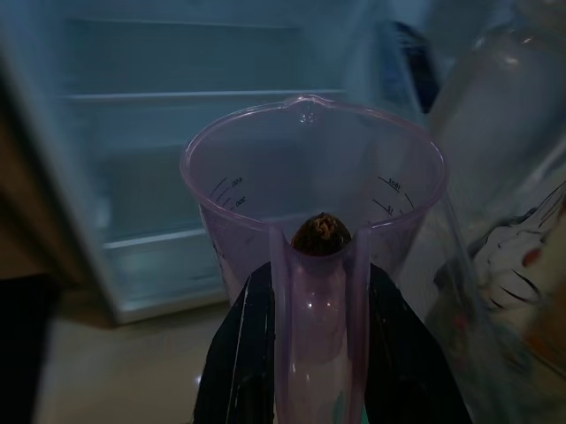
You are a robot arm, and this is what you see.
Judging by depth only, is pixel (202, 199) nearer to the viewer than pixel (122, 246)? True or false? Answer: True
Quick one: depth of pixel (284, 405)? Answer: Approx. 8.8 centimetres
Tell me the distance from the viewpoint to pixel (189, 147). Answer: Approx. 12.2 centimetres
Please tell me the depth of pixel (125, 317) as seen from the camera. Answer: Approx. 77.3 centimetres
